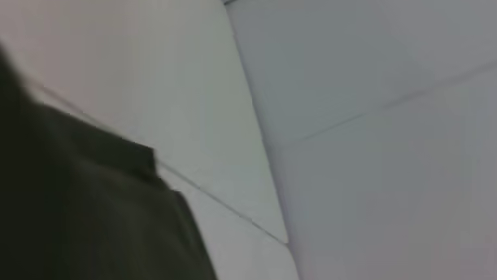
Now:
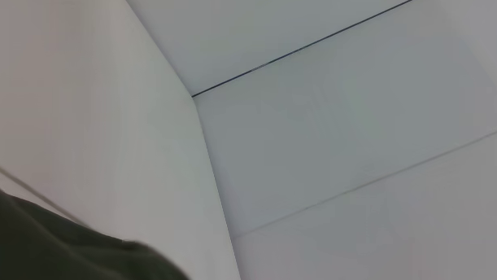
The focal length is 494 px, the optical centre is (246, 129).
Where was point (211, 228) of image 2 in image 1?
[245, 139]
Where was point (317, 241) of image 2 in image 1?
[354, 152]
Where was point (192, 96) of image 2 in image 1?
[224, 4]
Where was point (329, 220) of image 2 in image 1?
[367, 131]
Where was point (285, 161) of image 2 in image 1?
[323, 71]
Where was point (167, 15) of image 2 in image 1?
out of view
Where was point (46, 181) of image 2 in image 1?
[69, 88]
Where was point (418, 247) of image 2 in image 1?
[461, 158]
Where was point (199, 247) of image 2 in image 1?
[234, 158]
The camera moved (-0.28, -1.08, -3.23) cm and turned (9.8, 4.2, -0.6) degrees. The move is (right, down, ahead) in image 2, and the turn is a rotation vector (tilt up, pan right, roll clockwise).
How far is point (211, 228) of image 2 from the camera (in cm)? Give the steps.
Match in image 1: (245, 139)
Lens distortion: small
Corrected for the turn = (245, 139) rotated by (-9.8, -4.2, 0.6) degrees = (208, 225)
Disparity in x = 208 - 211 = -3 px, too small to triangulate
Depth by eye ≈ 87.4 cm
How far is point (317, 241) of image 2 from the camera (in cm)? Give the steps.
Match in image 1: (354, 152)
Lens distortion: small
Corrected for the turn = (354, 152) rotated by (-9.8, -4.2, 0.6) degrees = (318, 238)
Disparity in y = 238 - 241 = -3 px, too small to triangulate
Depth by eye ≈ 93.2 cm
